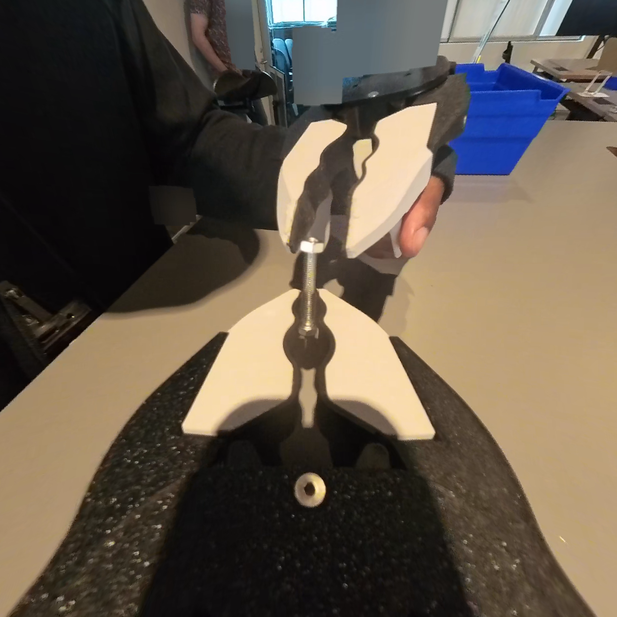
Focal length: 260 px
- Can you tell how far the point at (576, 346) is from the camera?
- 8 inches or so.
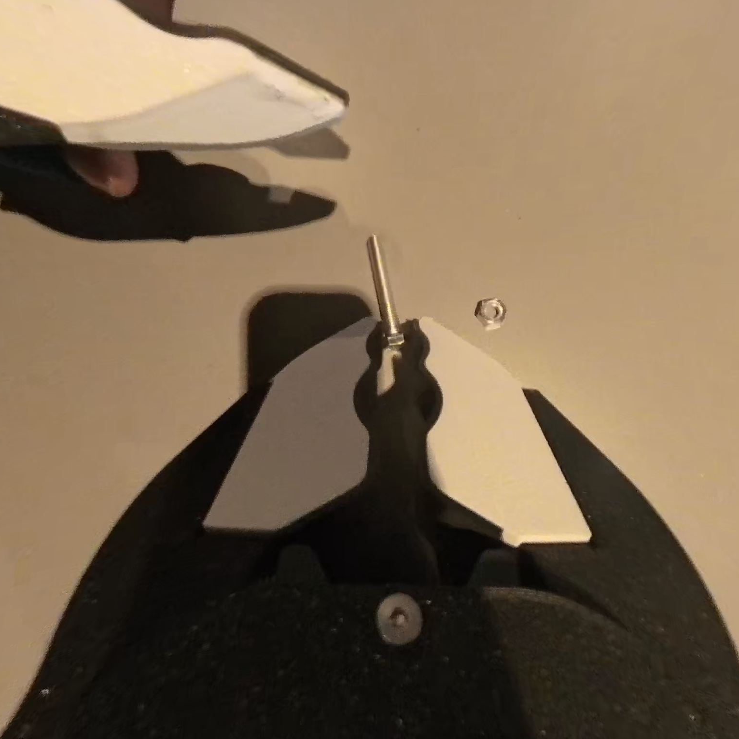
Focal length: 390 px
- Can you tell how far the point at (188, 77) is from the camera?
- 3 inches or so.
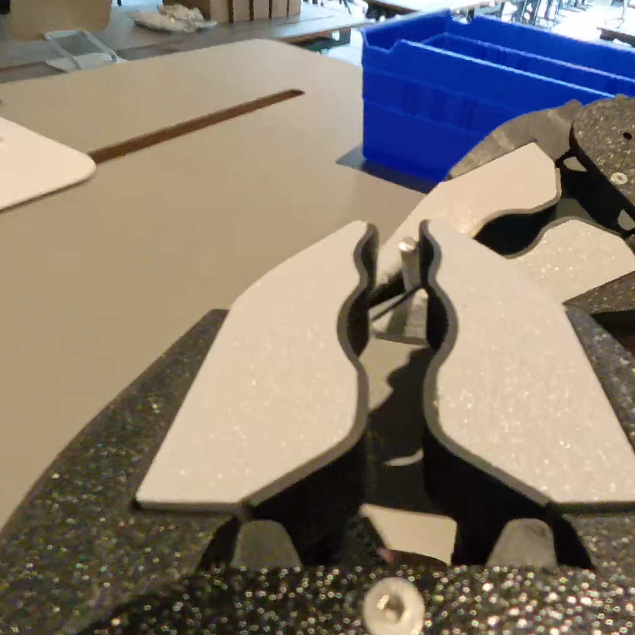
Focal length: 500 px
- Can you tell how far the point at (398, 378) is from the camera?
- 9 inches or so.
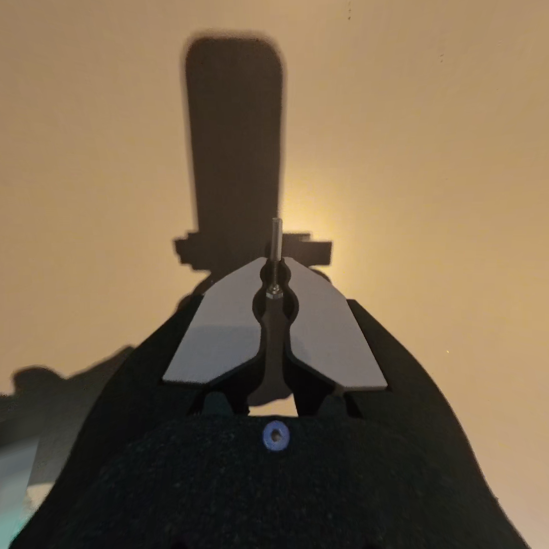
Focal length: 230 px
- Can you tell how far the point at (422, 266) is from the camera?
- 6 inches or so.
